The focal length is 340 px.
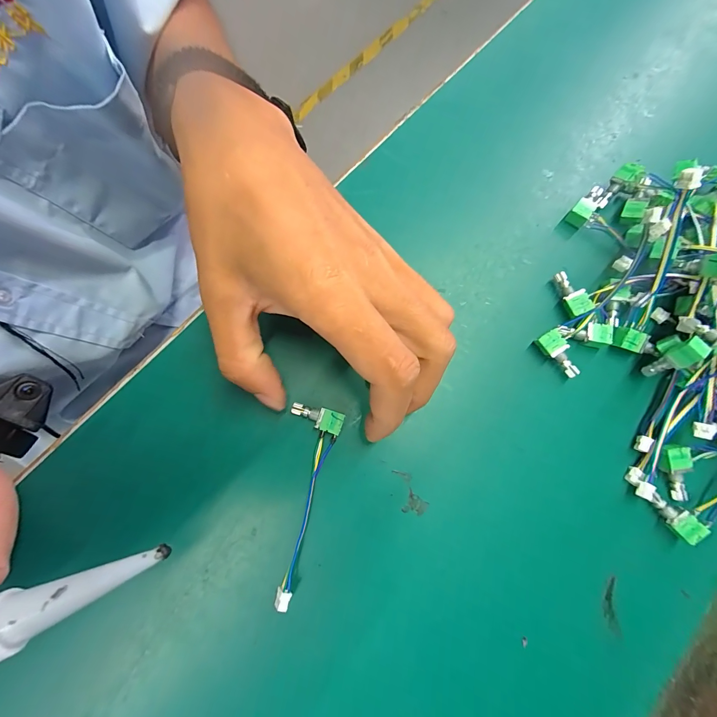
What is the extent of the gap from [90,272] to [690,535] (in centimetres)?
38.7

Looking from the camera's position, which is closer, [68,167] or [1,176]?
[1,176]

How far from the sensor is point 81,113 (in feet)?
0.58

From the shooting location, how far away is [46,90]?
176 mm

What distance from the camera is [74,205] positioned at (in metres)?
0.22

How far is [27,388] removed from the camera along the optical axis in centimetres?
20.0

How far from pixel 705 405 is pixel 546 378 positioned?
7.7 centimetres

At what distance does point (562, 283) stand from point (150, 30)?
27.2 centimetres

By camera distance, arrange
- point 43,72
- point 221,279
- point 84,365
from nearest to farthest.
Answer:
point 221,279 → point 43,72 → point 84,365

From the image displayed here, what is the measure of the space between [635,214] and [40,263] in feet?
1.20

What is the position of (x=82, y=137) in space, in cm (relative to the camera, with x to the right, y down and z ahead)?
(-16.1, -12.9, 19.7)

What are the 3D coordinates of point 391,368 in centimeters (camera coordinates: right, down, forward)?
(1.3, 0.4, 13.0)

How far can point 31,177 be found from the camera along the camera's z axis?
0.20 meters

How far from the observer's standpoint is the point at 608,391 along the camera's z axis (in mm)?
196

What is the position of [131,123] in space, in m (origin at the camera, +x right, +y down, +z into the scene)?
(-0.127, -0.131, 0.189)

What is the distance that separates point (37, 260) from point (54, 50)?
0.361 ft

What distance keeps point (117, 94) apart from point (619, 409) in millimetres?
321

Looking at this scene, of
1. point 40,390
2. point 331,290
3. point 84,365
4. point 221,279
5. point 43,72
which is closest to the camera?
point 331,290

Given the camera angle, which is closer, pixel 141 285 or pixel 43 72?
pixel 43 72

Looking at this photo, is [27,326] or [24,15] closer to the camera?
[24,15]

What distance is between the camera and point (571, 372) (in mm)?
189

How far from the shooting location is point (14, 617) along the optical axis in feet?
0.25

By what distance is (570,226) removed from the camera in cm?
21.7
